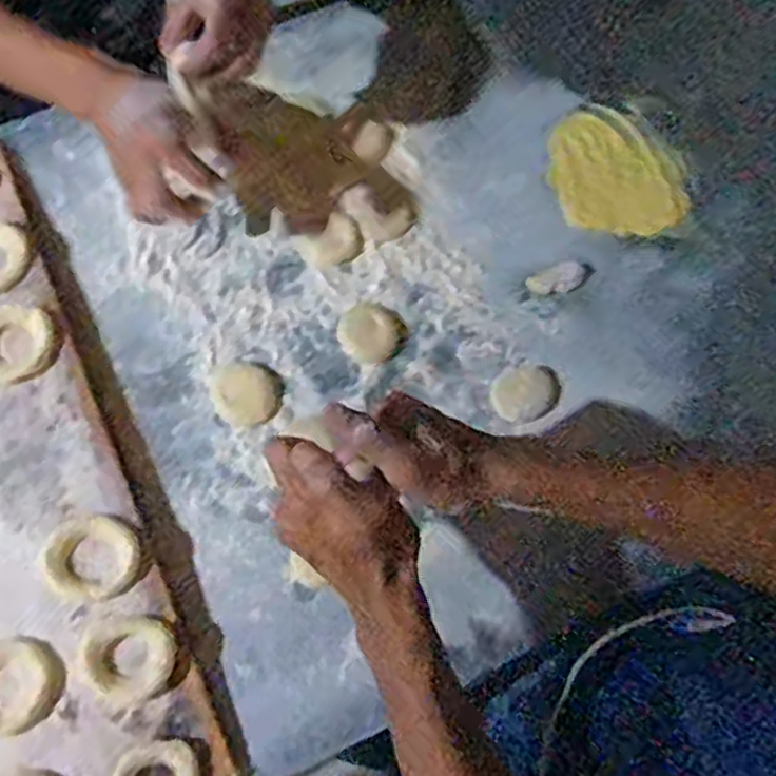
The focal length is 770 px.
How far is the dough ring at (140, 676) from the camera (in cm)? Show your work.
Edges: (78, 659), (177, 659)
Physical span ~ 7.1 cm
Span in pixels = 177 - 78 = 99 px
Distance from the camera = focal length * physical span / span in pixels = 770 * 7.1 / 99 = 55.2 cm
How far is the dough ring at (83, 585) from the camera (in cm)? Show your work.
Edges: (39, 559), (145, 559)
Physical span ~ 7.9 cm
Span in pixels = 145 - 39 = 106 px
Distance from the camera = focal length * physical span / span in pixels = 770 * 7.9 / 106 = 57.4 cm
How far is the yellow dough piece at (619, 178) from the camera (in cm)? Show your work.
Edges: (546, 173), (686, 173)
Physical span ~ 12.6 cm
Span in pixels = 686 - 546 = 140 px
Distance from the camera = focal length * physical span / span in pixels = 770 * 12.6 / 140 = 69.3 cm
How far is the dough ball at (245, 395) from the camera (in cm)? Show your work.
Edges: (208, 392), (283, 392)
Physical span ~ 6.2 cm
Span in pixels = 283 - 208 = 75 px
Distance from the camera = focal length * physical span / span in pixels = 770 * 6.2 / 75 = 63.7 cm
